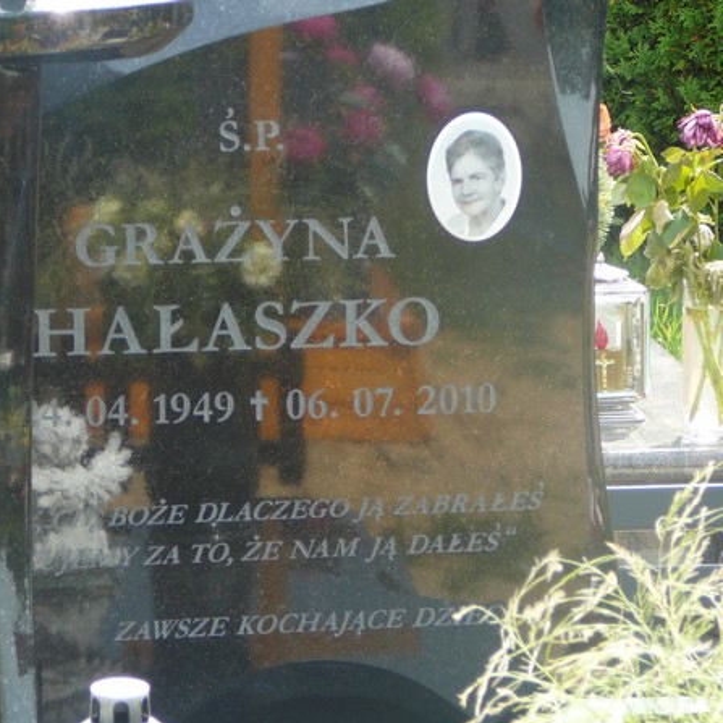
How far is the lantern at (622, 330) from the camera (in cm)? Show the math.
Opposite edges: (621, 267), (623, 427)
True size ≈ 22.6 cm
Size in pixels = √((623 - 621)² + (427 - 267)²) = 160 px
Focal length ≈ 3140 px
Depth = focal length × true size / size in pixels = 3140 × 22.6 / 160 = 443.5 cm
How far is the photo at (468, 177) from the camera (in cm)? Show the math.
Opposite edges: (474, 112), (474, 242)
True size ≈ 14.5 cm
Size in pixels = 242 - 112 = 130 px
Depth = focal length × true size / size in pixels = 3140 × 14.5 / 130 = 350.2 cm
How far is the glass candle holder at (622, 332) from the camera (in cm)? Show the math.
Opposite edges: (622, 268), (622, 432)
True size ≈ 23.3 cm
Size in pixels = 432 - 268 = 164 px
Depth = focal length × true size / size in pixels = 3140 × 23.3 / 164 = 446.1 cm
